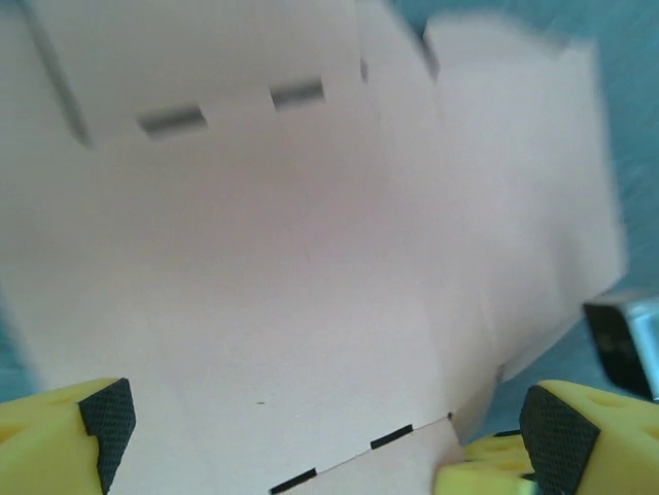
Taking depth into account, what's the distance between pixel 54,21 and pixel 305,467? Use centimeters. A rough figure will do.
=> 19
Pixel 54,21 further away than pixel 317,342? Return a boolean.
=> false
Is the gap between the camera and pixel 155,191 smaller than 6 cm? Return a boolean.
=> false
Quick check: how far is pixel 312,350 from pixel 198,47? Use centimeters. A rough figure will do.
=> 13
I'd like the distance from the camera to pixel 198,47. Use centimeters. A rough figure will do.
=> 16
Work out how far pixel 155,191 is from pixel 257,167. Use centimeters. A rough figure will do.
=> 4
